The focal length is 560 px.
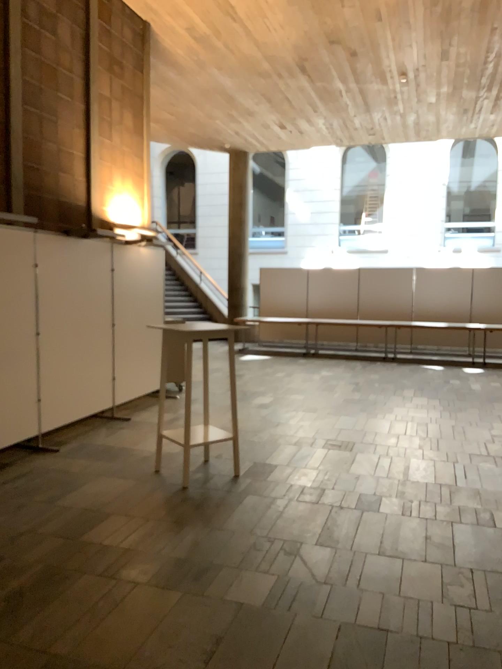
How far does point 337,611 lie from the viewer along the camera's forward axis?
2.57 m

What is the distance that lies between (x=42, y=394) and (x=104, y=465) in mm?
991

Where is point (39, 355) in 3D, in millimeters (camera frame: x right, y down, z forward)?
(-1853, 249, 4938)

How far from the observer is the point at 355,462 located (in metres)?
4.59

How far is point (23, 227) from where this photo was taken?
4805mm

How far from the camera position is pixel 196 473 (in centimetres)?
438

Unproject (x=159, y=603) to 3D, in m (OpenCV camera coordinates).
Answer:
(-0.42, 1.29, 2.62)

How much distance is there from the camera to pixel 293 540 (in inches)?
128

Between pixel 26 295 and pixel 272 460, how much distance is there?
251 centimetres

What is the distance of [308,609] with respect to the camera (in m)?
2.59

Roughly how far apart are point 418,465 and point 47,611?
3.02 metres

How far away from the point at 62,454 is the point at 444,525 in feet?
10.00

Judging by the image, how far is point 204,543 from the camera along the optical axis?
10.5 feet

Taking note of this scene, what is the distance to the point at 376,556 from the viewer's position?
10.1ft

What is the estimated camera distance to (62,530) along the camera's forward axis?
3.37 metres

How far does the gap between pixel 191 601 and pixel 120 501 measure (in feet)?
4.23

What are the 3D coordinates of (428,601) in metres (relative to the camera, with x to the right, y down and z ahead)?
(0.85, 1.30, 2.67)
